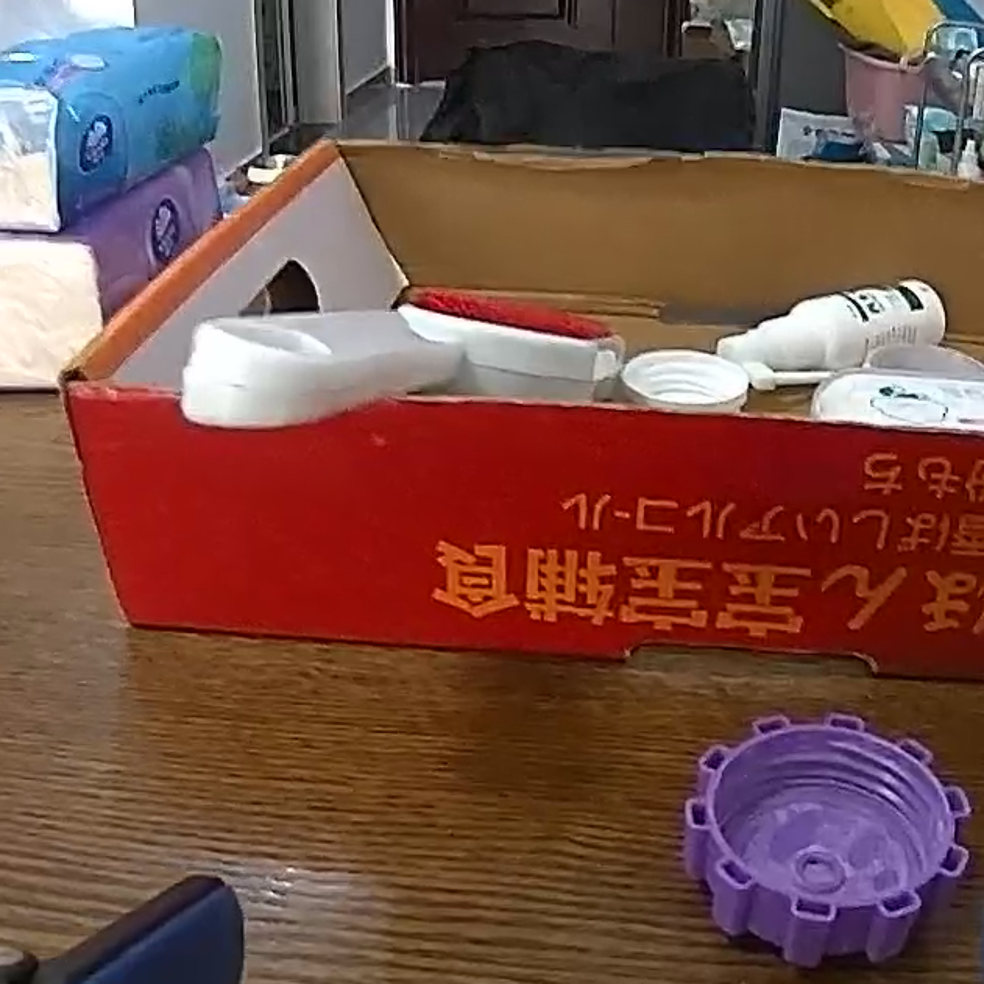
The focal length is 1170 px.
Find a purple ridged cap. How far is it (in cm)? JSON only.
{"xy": [817, 828], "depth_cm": 22.1}
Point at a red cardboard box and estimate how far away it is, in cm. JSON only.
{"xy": [428, 520], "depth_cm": 25.5}
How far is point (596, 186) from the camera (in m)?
0.43
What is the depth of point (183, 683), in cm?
26.7
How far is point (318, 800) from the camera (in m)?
0.24
